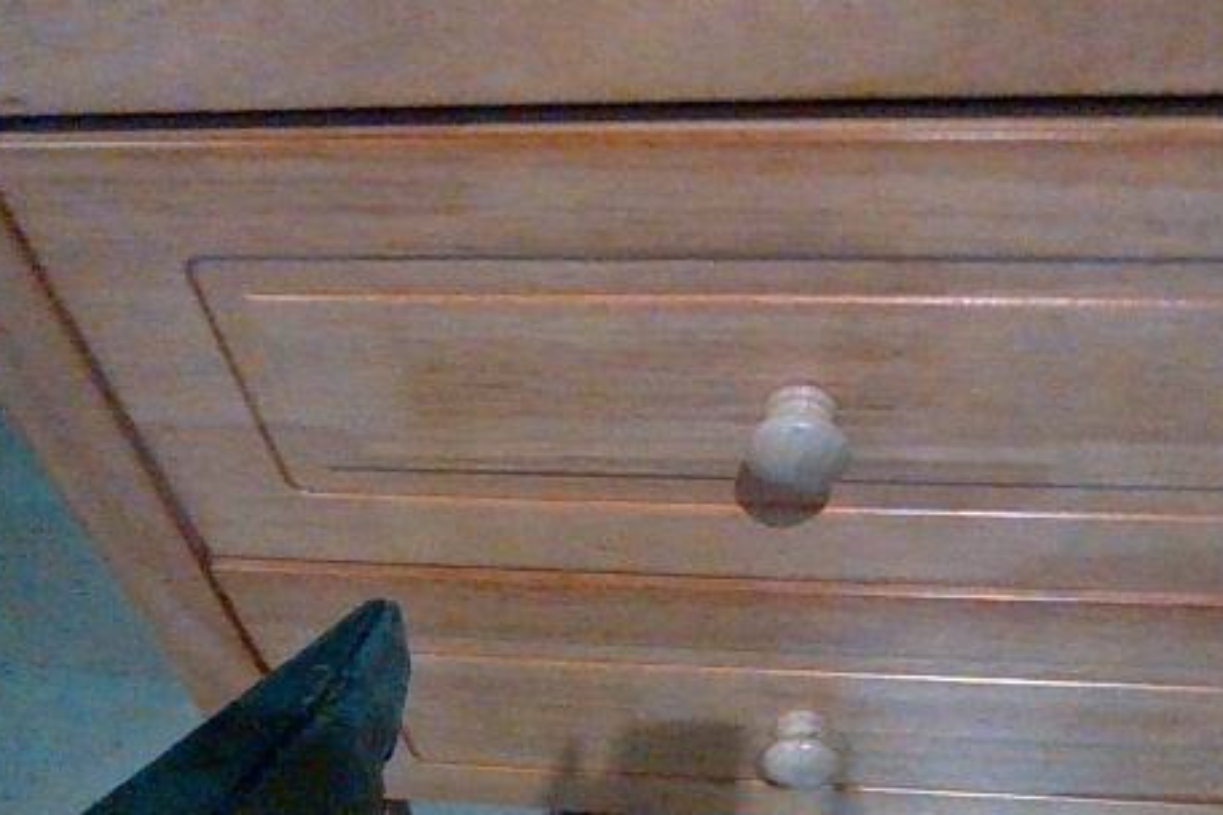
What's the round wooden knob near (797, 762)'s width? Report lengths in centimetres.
approximately 2.4 centimetres
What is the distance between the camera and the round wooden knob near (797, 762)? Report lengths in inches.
approximately 14.3 inches
